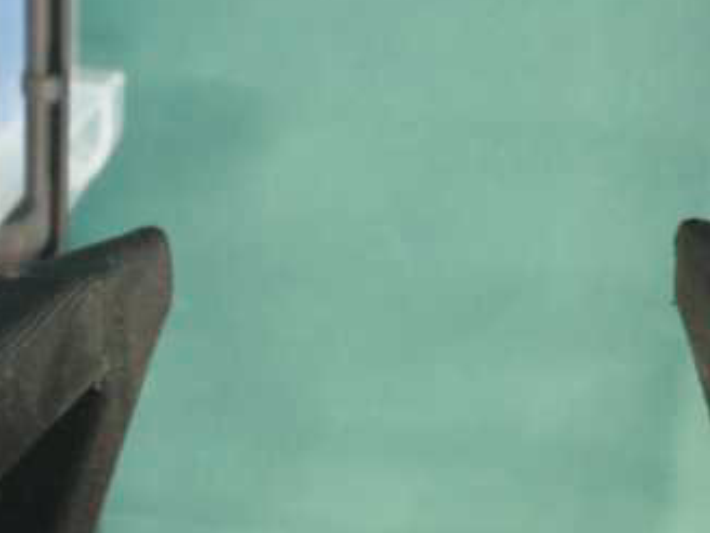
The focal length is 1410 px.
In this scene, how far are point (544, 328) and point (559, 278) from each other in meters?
0.018

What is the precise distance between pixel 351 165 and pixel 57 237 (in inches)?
4.62

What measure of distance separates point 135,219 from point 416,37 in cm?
10.4

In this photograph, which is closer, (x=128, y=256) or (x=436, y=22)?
(x=128, y=256)

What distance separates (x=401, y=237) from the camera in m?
0.423

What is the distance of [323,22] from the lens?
0.397m

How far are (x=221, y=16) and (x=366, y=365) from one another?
0.387 feet

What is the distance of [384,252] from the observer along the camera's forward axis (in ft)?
1.397

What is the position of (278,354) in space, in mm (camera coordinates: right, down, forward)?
(-24, 27, 444)

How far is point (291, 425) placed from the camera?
0.455m

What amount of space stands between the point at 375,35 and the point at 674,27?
8.4 centimetres

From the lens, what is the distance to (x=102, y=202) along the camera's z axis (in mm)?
429

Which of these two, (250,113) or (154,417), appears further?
(154,417)

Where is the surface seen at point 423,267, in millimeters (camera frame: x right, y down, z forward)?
(21, 0, 426)

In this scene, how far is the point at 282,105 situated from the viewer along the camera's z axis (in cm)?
40.9

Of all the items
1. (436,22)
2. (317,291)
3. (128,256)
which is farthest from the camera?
(317,291)

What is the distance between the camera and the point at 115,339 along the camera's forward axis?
0.145 m

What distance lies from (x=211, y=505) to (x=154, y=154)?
124 mm

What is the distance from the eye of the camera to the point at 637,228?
16.25 inches

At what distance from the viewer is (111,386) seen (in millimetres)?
145

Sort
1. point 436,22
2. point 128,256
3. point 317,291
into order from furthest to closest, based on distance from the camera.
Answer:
point 317,291, point 436,22, point 128,256

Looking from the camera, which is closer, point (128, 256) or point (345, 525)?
point (128, 256)

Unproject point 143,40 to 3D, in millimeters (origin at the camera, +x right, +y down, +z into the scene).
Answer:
(-60, -65, 405)
